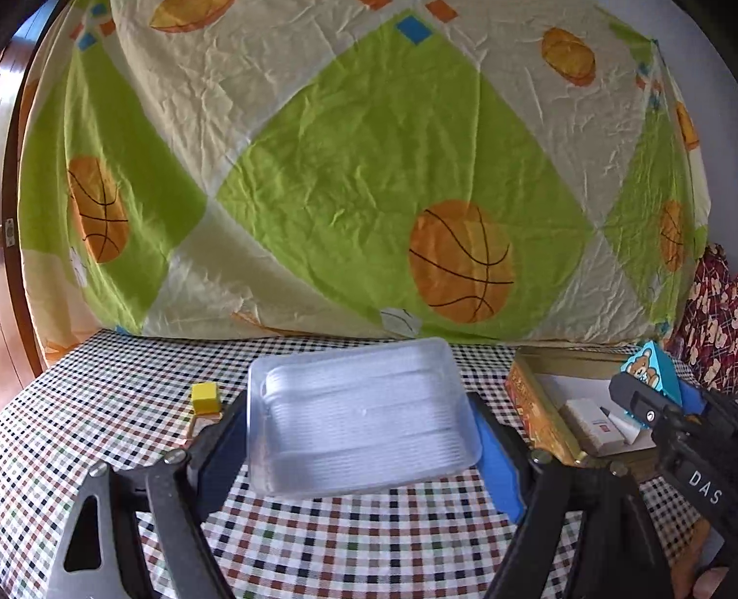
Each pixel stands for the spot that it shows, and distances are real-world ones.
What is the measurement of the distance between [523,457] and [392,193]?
0.303 meters

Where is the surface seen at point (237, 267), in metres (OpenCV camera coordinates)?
(-0.168, -0.043, 0.354)

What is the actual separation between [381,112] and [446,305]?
250 mm

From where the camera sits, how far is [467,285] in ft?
1.200

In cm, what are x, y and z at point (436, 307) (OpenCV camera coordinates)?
(8.7, 1.0, 37.6)

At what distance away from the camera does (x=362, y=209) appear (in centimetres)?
32.6

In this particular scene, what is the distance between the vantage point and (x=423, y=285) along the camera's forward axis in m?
0.361

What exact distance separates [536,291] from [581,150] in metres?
0.235

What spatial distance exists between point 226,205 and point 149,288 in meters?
0.159

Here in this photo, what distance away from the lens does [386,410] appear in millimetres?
97

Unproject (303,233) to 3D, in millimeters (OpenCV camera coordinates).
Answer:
(-75, -77, 334)

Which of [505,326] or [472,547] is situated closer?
[472,547]

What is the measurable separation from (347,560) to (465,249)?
0.340 m

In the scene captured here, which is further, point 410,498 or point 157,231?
point 157,231

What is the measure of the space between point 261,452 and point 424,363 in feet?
0.221

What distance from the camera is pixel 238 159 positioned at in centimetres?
29.1

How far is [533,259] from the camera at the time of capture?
365mm

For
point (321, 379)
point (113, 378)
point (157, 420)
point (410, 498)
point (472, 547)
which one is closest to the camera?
point (321, 379)

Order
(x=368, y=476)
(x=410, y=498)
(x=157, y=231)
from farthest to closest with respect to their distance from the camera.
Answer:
(x=157, y=231) → (x=410, y=498) → (x=368, y=476)

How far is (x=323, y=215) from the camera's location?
0.325 meters

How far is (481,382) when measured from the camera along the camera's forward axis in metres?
0.341

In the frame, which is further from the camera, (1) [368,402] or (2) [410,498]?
(2) [410,498]

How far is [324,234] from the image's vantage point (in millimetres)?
335
